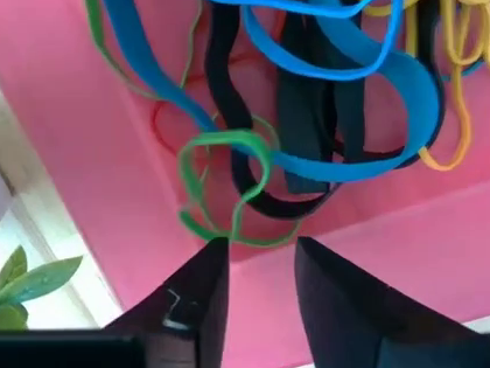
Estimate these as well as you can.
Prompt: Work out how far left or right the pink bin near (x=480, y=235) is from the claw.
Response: 0.11 m right

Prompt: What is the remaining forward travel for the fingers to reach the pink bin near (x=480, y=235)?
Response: Approximately 0.06 m

